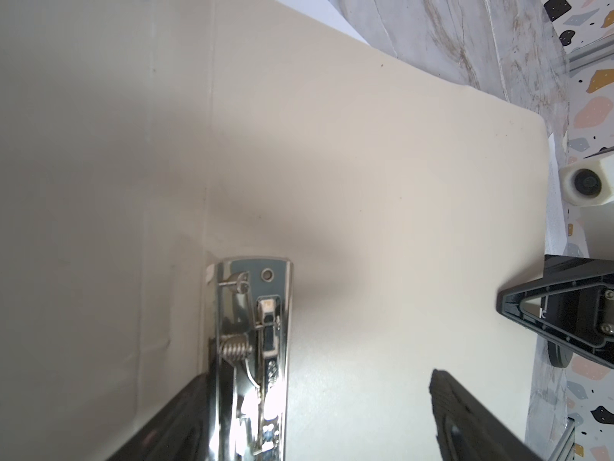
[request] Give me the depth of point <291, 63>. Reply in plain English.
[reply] From the viewpoint of this photo, point <291, 63> is 12.7cm away.
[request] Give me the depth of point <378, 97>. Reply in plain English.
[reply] From the viewpoint of this photo, point <378, 97> is 15.1cm away.
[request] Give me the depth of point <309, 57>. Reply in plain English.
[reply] From the viewpoint of this photo, point <309, 57> is 13.2cm away.
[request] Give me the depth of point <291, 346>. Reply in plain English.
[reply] From the viewpoint of this photo, point <291, 346> is 12.3cm away.
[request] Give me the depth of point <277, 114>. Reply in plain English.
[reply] From the viewpoint of this photo, point <277, 114> is 12.3cm away.
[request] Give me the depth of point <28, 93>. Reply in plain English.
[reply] From the viewpoint of this photo, point <28, 93> is 8.6cm away.
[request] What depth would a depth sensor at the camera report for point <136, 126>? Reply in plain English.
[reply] In this image, the depth of point <136, 126> is roughly 9.9cm.
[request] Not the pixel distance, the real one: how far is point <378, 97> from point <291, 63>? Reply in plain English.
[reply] The distance from point <378, 97> to point <291, 63> is 5.4cm.
